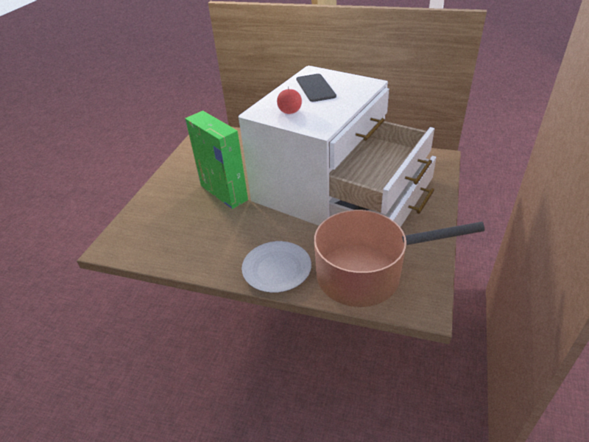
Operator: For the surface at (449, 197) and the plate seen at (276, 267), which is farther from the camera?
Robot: The surface at (449, 197)
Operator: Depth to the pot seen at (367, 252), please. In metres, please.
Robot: 1.13 meters
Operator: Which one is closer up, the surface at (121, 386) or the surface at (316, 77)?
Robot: The surface at (316, 77)
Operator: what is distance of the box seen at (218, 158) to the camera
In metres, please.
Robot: 1.20 meters
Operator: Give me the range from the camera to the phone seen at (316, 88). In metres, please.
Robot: 1.22 meters
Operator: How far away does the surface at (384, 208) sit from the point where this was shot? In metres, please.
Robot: 1.08 meters
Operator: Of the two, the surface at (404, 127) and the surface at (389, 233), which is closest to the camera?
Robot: The surface at (389, 233)
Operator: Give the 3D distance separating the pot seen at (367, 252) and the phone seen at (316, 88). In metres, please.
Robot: 0.46 meters
